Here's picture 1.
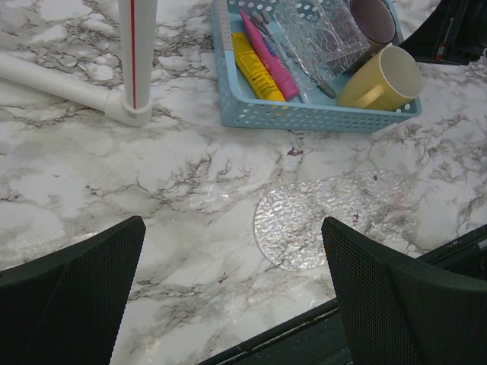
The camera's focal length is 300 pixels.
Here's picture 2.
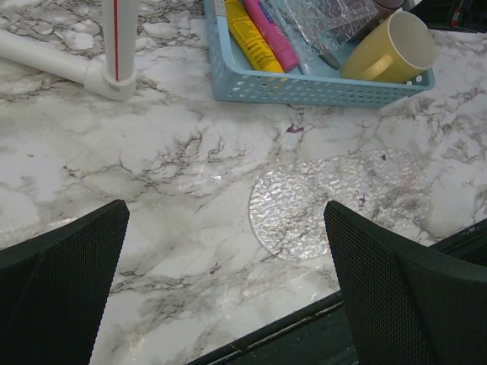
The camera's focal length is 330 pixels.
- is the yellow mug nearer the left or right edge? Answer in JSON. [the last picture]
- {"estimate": "right"}
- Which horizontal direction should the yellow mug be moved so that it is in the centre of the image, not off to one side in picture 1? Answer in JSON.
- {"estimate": "left"}
